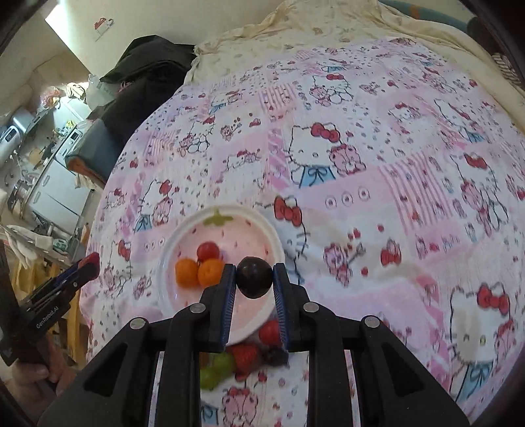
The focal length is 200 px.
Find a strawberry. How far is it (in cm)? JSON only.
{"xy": [245, 356], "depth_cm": 18.1}
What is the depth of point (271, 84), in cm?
43.5
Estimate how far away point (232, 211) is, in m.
0.290
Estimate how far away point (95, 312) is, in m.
0.280
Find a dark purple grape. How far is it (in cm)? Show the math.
Location: (255, 277)
Endpoints: (239, 262), (267, 291)
Apparent span = sqrt((267 - 239)^2 + (291 - 262)^2) = 40 px
Real span: about 2.5 cm
Depth = focal length * real span / apparent span = 200 * 2.5 / 40 = 12.5 cm
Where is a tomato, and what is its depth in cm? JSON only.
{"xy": [269, 332], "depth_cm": 18.8}
